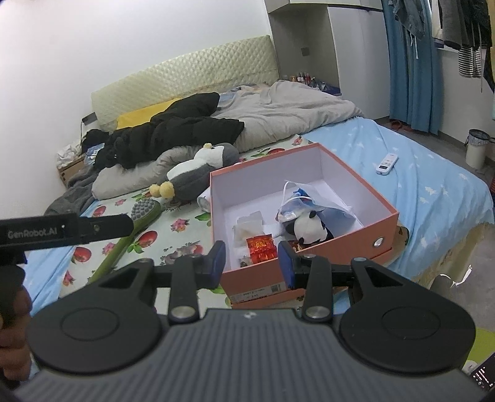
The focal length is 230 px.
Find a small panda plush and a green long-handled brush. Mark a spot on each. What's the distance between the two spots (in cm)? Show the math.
Small panda plush: at (308, 228), depth ≈ 39.1 cm
Green long-handled brush: at (147, 210), depth ≈ 65.8 cm
Offset in the image plane ≈ 42.2 cm
Depth offset = 65.8 − 39.1 = 26.7 cm
Straight-line distance = √(offset in the image plane² + depth offset²) = √(42.2² + 26.7²) = 49.9 cm
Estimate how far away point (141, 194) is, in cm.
82.9
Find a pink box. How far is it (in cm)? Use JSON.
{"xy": [243, 189], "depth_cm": 62.7}
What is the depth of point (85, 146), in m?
1.673
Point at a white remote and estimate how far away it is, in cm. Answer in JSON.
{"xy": [389, 161], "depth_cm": 63.1}
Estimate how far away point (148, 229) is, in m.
0.644
